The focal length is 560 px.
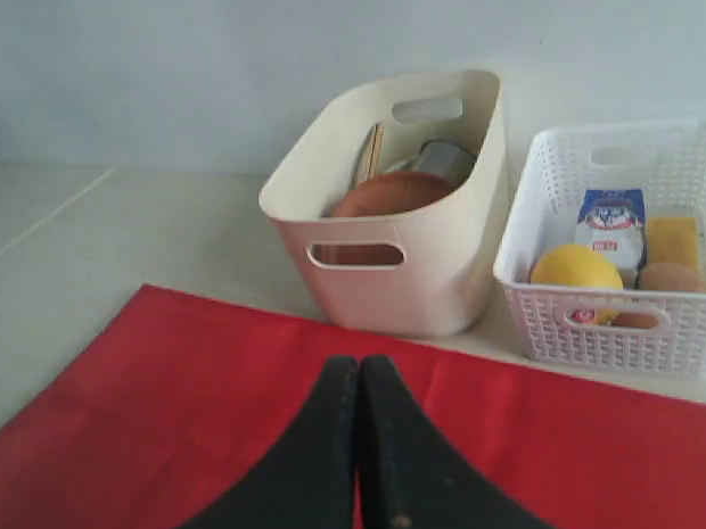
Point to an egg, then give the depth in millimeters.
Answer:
(671, 278), 404 millimeters

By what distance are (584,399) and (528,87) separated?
0.966 feet

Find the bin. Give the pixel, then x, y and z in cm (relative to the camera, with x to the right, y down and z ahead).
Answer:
(392, 275), at (3.0, 0.9, 42.6)

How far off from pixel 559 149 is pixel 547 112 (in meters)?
0.042

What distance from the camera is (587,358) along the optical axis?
0.404 m

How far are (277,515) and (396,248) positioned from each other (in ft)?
1.220

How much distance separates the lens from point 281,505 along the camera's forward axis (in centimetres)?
6.7

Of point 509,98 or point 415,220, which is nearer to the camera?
point 415,220

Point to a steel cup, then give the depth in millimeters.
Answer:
[443, 160], 532 millimeters

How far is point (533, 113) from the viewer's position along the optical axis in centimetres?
53.9

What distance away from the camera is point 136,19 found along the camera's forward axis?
714mm

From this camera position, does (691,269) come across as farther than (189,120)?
No

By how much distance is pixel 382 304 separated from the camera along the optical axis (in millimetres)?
456

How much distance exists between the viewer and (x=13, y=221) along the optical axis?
902 mm

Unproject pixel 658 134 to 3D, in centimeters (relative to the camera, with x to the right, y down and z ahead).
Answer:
(26.1, -11.1, 47.8)

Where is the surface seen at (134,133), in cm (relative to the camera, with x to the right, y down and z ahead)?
(-34.4, -20.7, 88.6)

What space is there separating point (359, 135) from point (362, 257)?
0.180 meters

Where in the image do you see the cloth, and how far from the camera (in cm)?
[199, 401], 48.3 cm

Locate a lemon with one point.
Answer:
(576, 266)

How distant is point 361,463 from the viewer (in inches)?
4.12

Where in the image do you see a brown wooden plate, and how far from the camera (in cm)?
(392,195), 51.4 cm

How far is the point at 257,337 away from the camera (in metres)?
0.524

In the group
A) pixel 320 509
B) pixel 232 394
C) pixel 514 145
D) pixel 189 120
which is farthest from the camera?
pixel 189 120
